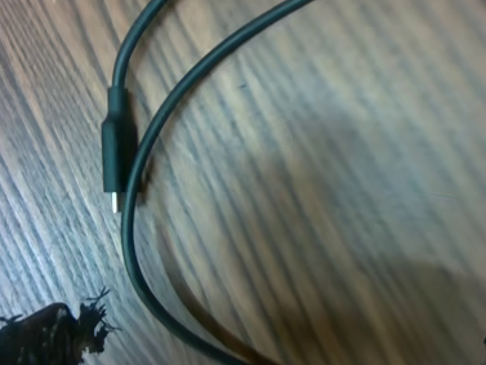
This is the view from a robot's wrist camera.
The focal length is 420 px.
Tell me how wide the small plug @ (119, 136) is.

11 mm

